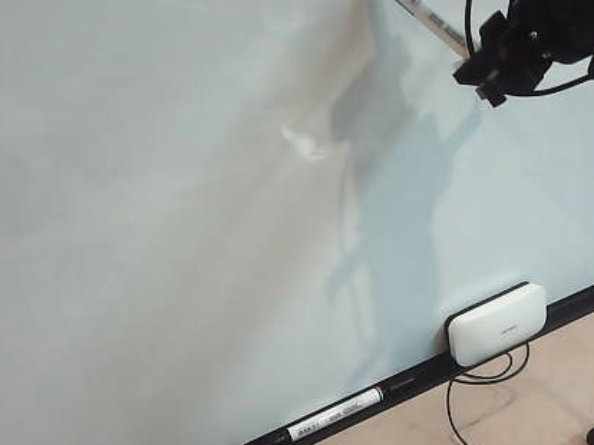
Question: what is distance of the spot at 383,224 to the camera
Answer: 63.3 cm from the camera.

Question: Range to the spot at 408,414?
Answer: Maybe 158.9 cm.

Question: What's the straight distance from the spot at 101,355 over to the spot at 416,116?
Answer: roughly 35.1 cm

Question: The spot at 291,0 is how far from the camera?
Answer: I'd estimate 52.5 cm.

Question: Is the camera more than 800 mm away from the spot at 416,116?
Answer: No

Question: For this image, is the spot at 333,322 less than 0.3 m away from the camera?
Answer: No

